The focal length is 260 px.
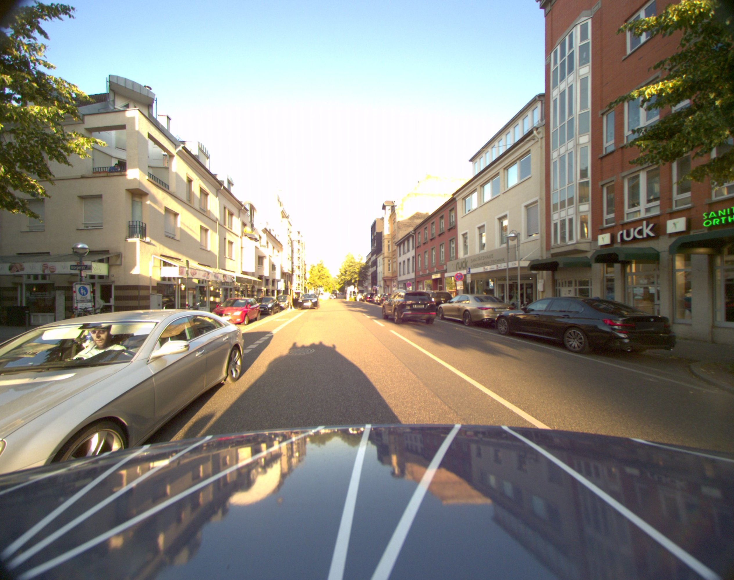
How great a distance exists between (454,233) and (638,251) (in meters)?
14.8

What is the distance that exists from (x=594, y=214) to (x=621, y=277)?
2756 mm

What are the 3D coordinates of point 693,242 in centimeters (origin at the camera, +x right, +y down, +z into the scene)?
(840, -120, 676)

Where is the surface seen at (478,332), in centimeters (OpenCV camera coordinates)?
(466, 176, 1101)

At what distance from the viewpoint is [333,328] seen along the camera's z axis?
12027 millimetres

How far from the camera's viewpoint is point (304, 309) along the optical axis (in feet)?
88.3

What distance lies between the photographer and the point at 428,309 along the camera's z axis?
11.4 m

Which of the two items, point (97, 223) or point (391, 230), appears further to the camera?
point (391, 230)

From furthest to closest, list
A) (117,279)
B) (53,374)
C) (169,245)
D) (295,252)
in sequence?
1. (295,252)
2. (169,245)
3. (117,279)
4. (53,374)

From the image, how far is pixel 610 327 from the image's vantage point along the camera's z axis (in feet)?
19.6

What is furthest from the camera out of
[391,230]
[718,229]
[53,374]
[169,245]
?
[391,230]

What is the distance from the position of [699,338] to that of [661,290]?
64.3 inches

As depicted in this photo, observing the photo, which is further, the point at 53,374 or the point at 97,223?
the point at 97,223

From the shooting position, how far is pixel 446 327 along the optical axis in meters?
12.4

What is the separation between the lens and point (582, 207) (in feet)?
36.1

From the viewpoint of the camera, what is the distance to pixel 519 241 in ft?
49.9

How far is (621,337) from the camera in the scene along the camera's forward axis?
18.9ft

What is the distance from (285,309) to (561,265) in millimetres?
23963

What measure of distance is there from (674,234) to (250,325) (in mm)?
17802

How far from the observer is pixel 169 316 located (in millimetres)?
15678

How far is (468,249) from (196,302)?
20.6 metres

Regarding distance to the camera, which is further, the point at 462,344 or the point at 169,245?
the point at 169,245

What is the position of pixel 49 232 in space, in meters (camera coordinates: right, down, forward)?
(-15.96, -2.90, 13.47)
